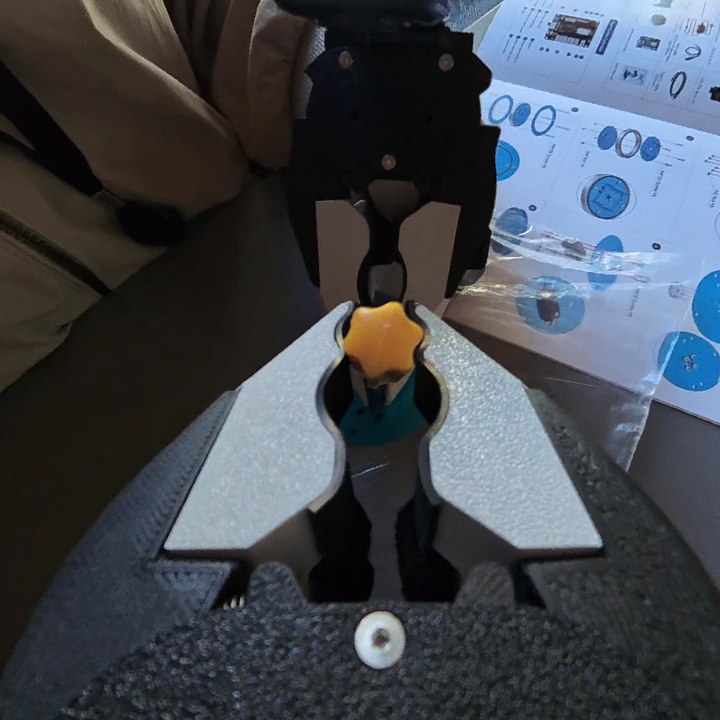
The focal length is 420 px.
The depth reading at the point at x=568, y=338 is 9.3 inches.
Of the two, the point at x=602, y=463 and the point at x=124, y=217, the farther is the point at x=124, y=217.
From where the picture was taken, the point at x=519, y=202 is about 10.8 inches away.
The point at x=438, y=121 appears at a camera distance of 6.5 inches.
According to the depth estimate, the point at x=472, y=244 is 7.1 inches from the camera.
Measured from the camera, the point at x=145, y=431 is 9.7 inches away.
